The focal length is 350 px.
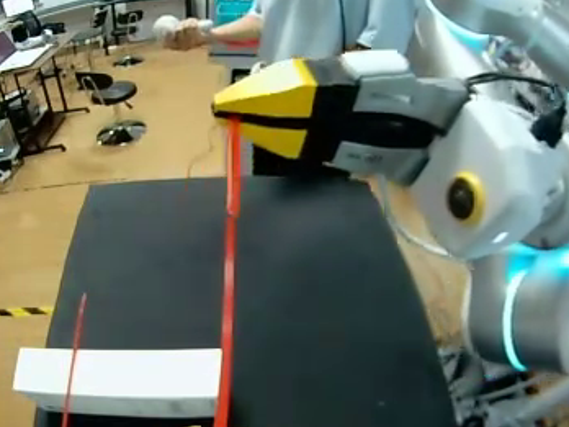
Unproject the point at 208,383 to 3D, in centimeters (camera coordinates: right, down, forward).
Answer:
(-8.4, 19.5, 35.8)

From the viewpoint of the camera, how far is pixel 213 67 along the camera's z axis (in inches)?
133.31

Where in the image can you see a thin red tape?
(224, 287)

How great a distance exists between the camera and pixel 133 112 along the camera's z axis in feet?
8.459

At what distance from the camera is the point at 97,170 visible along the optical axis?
1997mm

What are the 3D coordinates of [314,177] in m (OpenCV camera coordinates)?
(0.076, -0.090, 0.860)

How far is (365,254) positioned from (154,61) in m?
3.671

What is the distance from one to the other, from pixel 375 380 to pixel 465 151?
455 mm

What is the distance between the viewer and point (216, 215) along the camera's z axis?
0.714 meters

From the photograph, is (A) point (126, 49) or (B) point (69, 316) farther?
(A) point (126, 49)

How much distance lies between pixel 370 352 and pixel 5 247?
1.906m

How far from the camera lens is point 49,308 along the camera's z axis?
4.122 feet

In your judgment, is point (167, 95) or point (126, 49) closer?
point (167, 95)

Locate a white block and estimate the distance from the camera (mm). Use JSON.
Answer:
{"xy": [118, 377], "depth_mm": 341}

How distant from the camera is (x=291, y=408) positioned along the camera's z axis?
0.451 meters

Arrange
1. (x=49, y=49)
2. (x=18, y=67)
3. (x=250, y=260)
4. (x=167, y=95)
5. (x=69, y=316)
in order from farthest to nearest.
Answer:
(x=167, y=95), (x=49, y=49), (x=18, y=67), (x=250, y=260), (x=69, y=316)

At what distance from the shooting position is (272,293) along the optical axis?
23.41 inches

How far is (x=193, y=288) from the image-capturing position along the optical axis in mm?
574

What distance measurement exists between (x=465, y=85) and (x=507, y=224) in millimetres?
76
